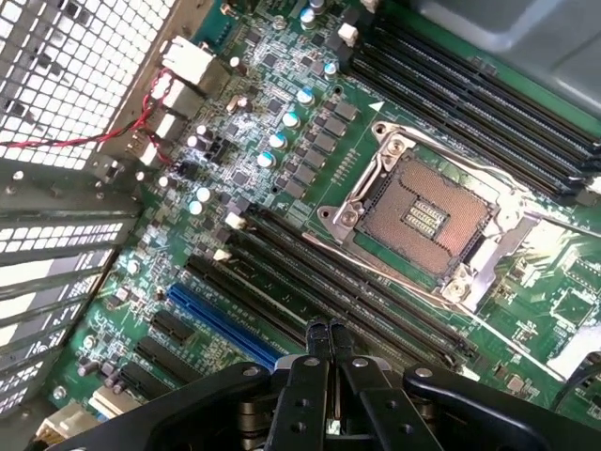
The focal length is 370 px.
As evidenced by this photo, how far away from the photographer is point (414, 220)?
20.3 cm

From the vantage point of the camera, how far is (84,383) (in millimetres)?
237

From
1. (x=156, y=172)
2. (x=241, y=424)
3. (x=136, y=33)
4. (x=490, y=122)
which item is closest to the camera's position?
(x=241, y=424)

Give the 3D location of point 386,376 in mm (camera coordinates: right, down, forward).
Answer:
(26, 44, 110)

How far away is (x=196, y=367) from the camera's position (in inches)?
8.93

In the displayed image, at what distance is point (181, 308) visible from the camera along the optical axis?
226mm

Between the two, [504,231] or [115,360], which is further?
[115,360]

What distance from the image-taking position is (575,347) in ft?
0.47

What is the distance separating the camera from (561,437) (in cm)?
7.4

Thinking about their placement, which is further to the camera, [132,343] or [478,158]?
[132,343]

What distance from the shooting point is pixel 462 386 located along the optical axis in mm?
95

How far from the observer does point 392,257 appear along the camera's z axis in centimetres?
20.6

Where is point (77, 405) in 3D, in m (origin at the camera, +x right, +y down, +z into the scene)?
(-0.144, 0.114, 0.236)

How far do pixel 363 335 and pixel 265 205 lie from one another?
9.3cm

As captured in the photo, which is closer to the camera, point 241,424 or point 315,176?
point 241,424

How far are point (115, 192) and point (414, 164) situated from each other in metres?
0.17

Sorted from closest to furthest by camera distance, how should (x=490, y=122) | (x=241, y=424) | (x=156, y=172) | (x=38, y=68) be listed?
(x=241, y=424) < (x=38, y=68) < (x=490, y=122) < (x=156, y=172)

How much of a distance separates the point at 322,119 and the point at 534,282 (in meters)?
0.14

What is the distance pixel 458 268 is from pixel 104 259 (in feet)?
0.67

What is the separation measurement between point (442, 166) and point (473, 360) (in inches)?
4.02

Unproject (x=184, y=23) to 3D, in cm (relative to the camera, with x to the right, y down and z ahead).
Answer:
(-6.0, -10.8, 19.2)

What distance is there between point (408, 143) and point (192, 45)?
0.12 m

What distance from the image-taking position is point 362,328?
207mm
